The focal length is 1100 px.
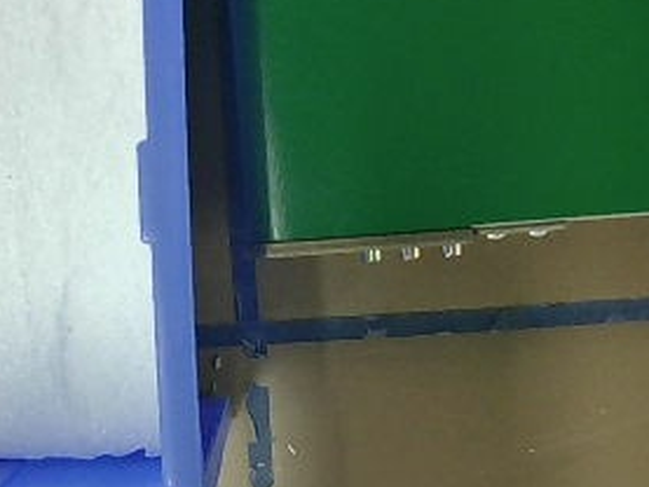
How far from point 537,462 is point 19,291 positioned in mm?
231

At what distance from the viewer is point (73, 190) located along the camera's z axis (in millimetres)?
438

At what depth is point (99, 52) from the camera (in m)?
0.434

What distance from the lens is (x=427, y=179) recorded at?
405mm

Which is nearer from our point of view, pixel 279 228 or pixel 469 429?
pixel 279 228

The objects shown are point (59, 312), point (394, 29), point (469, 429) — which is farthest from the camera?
point (469, 429)

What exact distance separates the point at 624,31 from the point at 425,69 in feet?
0.239

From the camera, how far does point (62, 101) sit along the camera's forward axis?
435 mm

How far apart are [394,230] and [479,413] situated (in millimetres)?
108

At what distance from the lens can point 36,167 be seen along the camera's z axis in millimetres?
437

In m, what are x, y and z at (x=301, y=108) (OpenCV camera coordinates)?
(-0.009, -0.050, 0.403)

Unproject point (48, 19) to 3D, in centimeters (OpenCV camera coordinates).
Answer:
(-11.0, -8.9, 43.1)

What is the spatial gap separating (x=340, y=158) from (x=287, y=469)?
148 millimetres

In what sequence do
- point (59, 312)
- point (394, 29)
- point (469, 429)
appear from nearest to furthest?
point (394, 29)
point (59, 312)
point (469, 429)

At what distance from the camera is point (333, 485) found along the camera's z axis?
18.67 inches

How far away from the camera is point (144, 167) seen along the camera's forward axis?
33.1 centimetres

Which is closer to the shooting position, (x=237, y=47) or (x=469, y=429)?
(x=237, y=47)

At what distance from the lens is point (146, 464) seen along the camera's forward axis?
442 mm

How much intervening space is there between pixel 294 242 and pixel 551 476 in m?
0.164

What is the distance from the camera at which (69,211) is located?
439 mm

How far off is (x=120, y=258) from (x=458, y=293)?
14.1cm

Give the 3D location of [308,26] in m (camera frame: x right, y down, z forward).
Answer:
(-0.006, -0.079, 0.400)
